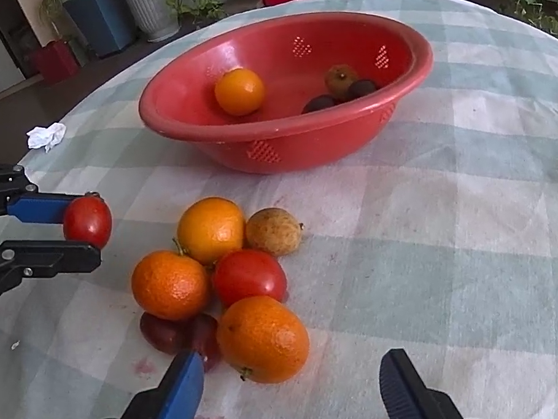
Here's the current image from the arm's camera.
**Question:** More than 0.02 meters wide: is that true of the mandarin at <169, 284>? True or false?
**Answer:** true

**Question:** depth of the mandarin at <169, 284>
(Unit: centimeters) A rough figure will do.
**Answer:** 16 centimeters

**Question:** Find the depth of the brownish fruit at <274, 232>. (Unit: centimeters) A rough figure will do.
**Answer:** 18 centimeters

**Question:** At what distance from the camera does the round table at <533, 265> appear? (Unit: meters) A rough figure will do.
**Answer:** 0.16 meters

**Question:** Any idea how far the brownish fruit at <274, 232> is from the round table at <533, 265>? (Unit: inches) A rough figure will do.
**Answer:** 5 inches

